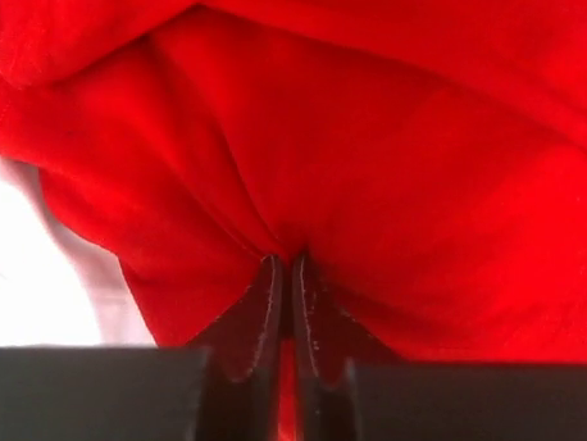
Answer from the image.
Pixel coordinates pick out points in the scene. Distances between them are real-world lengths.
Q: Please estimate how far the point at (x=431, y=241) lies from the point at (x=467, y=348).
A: 3 centimeters.
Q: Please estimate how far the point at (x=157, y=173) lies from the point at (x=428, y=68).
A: 9 centimeters.
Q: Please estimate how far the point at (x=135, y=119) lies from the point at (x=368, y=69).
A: 7 centimeters.
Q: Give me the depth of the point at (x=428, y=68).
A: 13 centimeters.
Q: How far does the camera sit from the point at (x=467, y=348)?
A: 14 centimeters.
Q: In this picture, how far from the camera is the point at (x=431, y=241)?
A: 13 centimeters.
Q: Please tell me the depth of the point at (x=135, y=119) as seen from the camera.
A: 15 centimeters.
